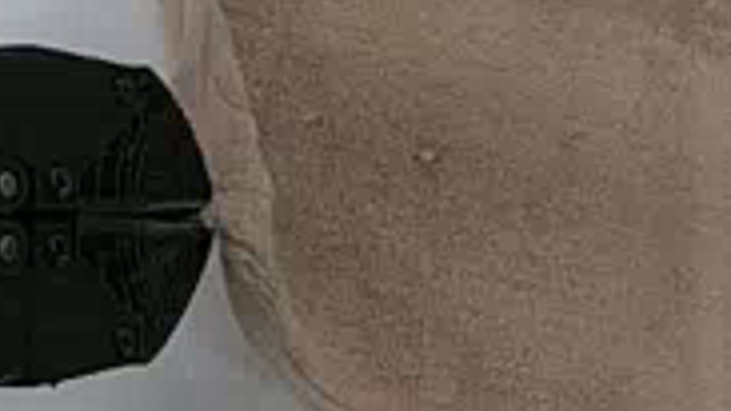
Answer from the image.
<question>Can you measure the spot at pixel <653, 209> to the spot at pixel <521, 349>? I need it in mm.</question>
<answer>70</answer>
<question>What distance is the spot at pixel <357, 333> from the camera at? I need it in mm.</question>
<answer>253</answer>
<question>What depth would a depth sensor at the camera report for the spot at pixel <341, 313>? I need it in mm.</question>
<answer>255</answer>
